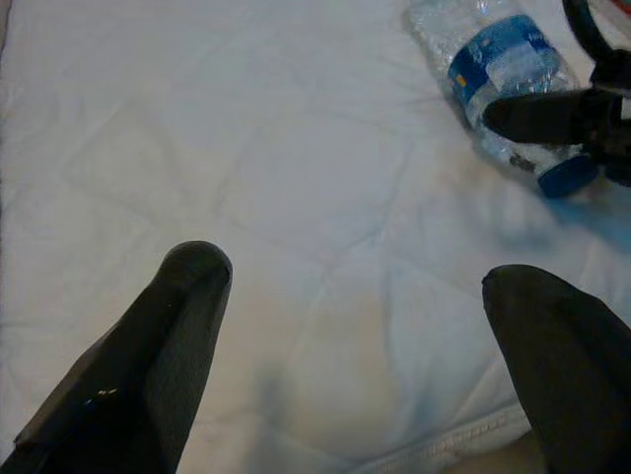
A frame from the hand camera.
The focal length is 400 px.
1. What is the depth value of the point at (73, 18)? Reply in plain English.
About 0.384 metres.
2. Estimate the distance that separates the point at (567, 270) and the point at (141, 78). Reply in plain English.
approx 0.340 metres
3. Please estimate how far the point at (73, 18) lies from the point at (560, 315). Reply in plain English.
Roughly 0.474 metres in a straight line.
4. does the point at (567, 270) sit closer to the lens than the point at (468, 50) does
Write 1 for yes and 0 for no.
1
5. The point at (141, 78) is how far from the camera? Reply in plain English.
The depth is 0.328 metres.
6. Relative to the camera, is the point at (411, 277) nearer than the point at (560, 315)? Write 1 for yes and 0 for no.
0
